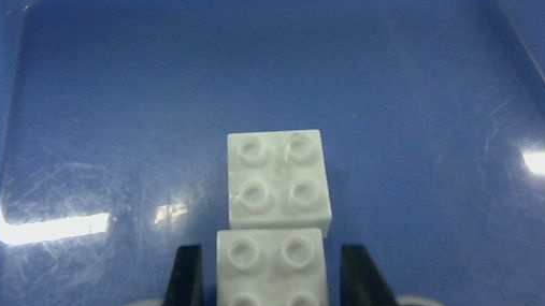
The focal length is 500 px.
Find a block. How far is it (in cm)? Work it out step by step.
Position in the image: (273, 304)
Endpoints: (217, 290), (327, 290)
Span in the image = 327 − 217 = 110 px
Physical span ≈ 3.2 cm
Distance = focal length × physical span ÷ span in the image = 500 × 3.2 ÷ 110 = 14.5 cm
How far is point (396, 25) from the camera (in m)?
0.223
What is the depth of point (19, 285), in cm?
16.5
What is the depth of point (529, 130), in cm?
19.0
